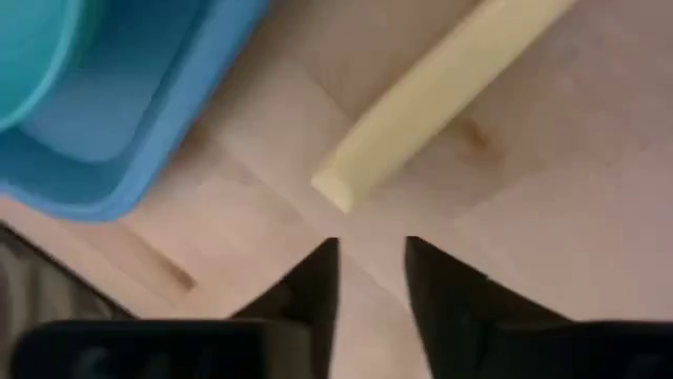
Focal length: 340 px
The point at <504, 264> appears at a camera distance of 13.2 cm.
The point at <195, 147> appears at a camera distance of 14.3 cm.
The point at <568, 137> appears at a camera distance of 9.8 cm.
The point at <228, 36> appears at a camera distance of 9.8 cm.
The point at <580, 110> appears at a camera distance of 9.3 cm.
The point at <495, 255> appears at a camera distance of 13.0 cm.
